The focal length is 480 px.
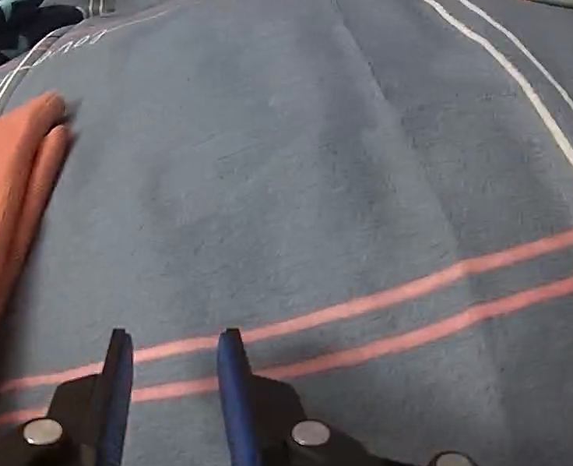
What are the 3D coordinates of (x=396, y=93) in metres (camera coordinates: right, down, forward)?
(0.048, -0.057, 0.193)

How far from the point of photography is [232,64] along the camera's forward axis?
246 millimetres

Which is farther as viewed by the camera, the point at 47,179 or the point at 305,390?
the point at 47,179

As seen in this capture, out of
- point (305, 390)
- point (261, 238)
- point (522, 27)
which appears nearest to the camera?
point (305, 390)

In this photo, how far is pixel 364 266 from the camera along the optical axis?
0.516 feet

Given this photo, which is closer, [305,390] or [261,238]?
[305,390]

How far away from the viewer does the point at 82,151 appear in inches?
9.09

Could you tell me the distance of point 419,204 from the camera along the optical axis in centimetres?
16.4

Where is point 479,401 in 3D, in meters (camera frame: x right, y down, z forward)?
(0.057, 0.047, 0.125)

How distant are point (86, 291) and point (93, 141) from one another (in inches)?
3.70

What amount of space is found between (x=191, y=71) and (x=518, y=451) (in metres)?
0.235

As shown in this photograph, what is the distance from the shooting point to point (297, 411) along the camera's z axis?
0.093 meters

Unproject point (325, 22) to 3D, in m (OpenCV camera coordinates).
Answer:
(0.026, -0.115, 0.251)

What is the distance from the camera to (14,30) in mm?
423

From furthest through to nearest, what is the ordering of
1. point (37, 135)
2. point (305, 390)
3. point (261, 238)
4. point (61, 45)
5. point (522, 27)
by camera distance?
point (61, 45), point (37, 135), point (522, 27), point (261, 238), point (305, 390)

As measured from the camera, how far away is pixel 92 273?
0.595 feet

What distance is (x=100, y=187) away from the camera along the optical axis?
0.688 ft

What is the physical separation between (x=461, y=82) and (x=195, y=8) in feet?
0.695

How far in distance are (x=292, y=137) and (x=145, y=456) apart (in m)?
0.133

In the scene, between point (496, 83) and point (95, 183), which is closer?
point (496, 83)

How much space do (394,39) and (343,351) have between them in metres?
0.153

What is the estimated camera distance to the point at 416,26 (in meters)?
0.221

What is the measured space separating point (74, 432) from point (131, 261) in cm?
10.9
